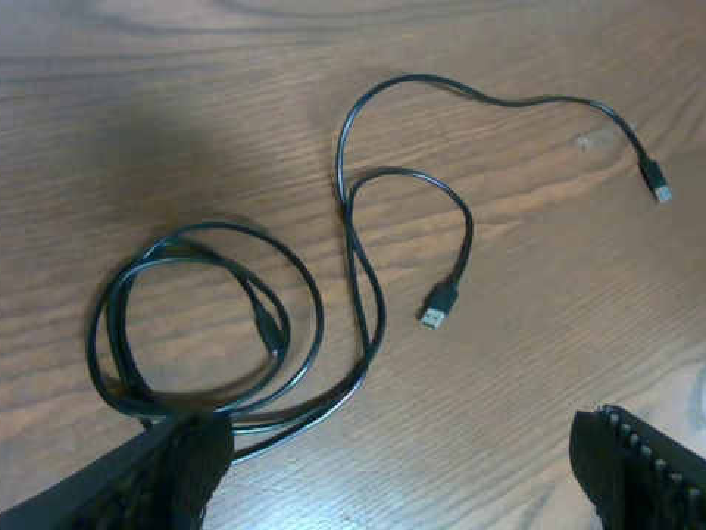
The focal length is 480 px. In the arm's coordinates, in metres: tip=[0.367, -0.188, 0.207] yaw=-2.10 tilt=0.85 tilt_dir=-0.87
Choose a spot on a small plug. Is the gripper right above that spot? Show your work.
Small plug: pixel (441, 296)
Going straight down, the gripper lands at: (277, 429)
Error right in the picture ≈ 0.102 m
Error up in the picture ≈ 0.089 m
Picture right, in the arm's axes = (cos(yaw), sin(yaw)) = (cos(-2.10), sin(-2.10)) = (-0.505, -0.863)
Picture up, in the arm's axes = (-sin(yaw), cos(yaw)) = (0.863, -0.505)
Move = error right * picture right + error up * picture up = 0.102 * (-0.505, -0.863) + 0.089 * (0.863, -0.505) = (0.025, -0.133) m
New position = tip + move = (0.367, -0.188) + (0.025, -0.133) = (0.392, -0.321) m
Length of the move = sqrt(0.025^2 + (-0.133)^2) = 0.135 m
Lined up (within 0.02 m)? 0.135 >= 0.02, so no
